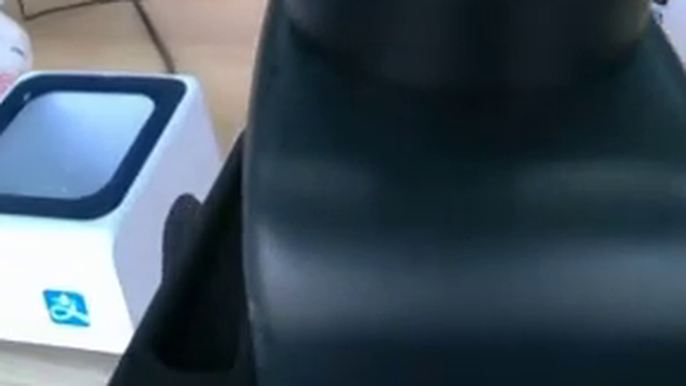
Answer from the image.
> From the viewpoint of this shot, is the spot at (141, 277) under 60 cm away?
yes
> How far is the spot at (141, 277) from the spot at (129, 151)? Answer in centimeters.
roughly 5.2 cm
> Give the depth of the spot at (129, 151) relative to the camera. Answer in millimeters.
roughly 322 mm
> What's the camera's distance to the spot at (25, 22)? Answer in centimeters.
roughly 61.0 cm
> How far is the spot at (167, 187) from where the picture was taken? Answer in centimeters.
roughly 32.7 cm
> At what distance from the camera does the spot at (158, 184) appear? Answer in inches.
roughly 12.5 in
